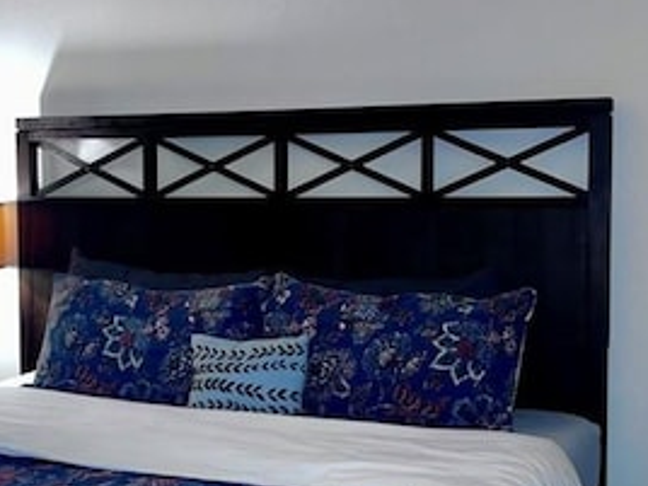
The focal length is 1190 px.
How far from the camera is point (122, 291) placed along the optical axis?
3579mm

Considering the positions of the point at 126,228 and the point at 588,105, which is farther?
the point at 126,228

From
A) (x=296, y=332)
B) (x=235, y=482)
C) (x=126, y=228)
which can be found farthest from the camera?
(x=126, y=228)

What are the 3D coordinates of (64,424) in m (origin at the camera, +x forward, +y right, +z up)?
(3.02, -0.67, -0.46)

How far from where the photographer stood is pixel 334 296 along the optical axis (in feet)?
11.0

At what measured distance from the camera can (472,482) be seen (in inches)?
98.1

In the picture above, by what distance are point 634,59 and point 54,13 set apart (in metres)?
1.98

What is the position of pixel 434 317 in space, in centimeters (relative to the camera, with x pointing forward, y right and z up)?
(319, 29, -20)

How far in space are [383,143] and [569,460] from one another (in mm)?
1143

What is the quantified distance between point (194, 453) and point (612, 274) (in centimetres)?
136

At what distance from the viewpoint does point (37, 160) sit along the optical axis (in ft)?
13.7

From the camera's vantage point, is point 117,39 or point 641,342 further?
point 117,39

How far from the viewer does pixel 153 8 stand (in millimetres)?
3970

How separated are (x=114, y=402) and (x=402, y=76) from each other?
129 cm

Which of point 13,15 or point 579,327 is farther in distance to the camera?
point 13,15

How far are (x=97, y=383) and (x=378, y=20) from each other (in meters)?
1.37

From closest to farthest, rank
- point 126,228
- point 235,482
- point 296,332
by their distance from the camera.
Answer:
point 235,482, point 296,332, point 126,228

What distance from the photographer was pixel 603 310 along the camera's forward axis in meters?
3.37

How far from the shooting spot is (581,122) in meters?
3.37

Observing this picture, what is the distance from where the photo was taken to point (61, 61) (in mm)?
4147

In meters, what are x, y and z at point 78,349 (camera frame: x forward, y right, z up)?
(3.50, -0.73, -0.32)

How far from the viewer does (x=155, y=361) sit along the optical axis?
339 cm

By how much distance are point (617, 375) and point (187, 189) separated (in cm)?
148
